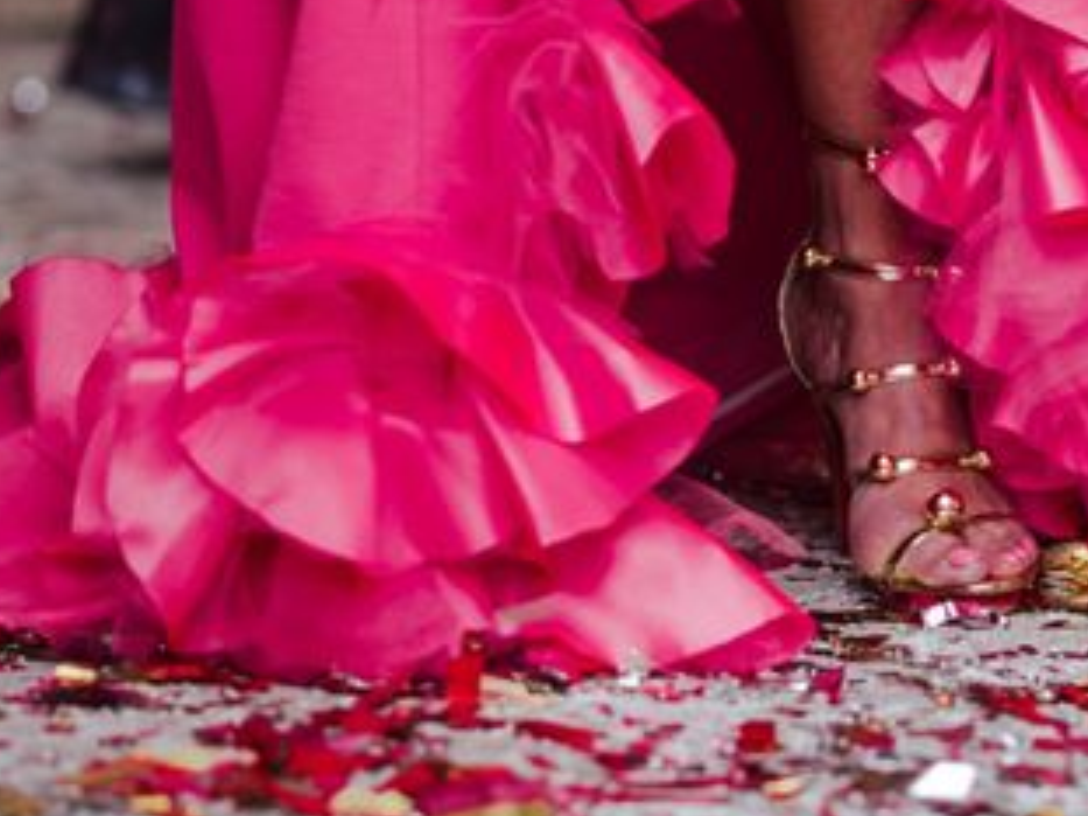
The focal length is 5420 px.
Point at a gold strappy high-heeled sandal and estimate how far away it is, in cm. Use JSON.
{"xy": [869, 383], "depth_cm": 232.2}
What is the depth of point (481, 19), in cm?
217.0
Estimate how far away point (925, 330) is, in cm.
232.4
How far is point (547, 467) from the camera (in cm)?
212.3
